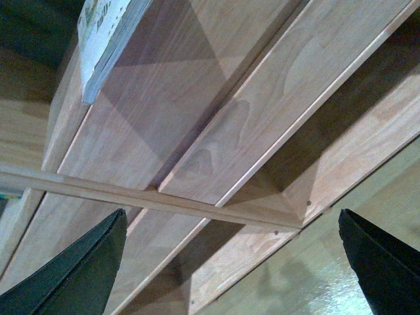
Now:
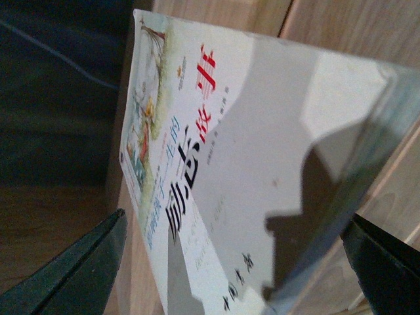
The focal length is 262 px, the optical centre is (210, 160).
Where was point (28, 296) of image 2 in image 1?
on the gripper
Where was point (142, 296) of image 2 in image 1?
[68, 105]
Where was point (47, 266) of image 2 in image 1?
on the gripper
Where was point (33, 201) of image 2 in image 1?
out of view
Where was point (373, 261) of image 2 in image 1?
on the gripper
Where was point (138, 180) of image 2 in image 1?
[86, 22]
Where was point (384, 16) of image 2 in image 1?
out of view
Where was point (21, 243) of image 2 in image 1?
out of view
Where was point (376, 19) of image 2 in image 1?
out of view
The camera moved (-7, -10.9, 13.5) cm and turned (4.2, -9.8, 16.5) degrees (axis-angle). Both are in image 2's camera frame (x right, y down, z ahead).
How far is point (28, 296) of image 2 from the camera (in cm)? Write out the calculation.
In image 1: it moves with the camera, so can't triangulate
Estimated depth ≈ 6.0 cm
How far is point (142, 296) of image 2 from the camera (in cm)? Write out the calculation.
In image 1: (68, 105)
Lens distortion: small
Corrected for the turn = (68, 105) rotated by (-4.2, 9.8, -16.5) degrees = (116, 161)
Parallax in y = 161 - 296 = -135 px
Pixels from centre = 161 - 160 = 1 px
Depth = (focal length · move down - pixels from centre · move ahead) / parallax = (262 · (-10.9) - 1 · 13.5) / (-135) = (-2855.8 - 13.5) / (-135) = -2869.3 / (-135) = 21.3 cm
